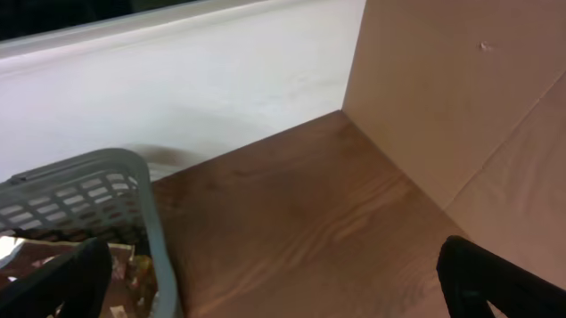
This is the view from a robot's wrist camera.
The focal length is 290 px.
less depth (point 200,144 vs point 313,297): point 313,297
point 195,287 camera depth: 58 cm
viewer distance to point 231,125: 75 cm
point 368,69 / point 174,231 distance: 62 cm
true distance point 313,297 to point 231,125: 45 cm
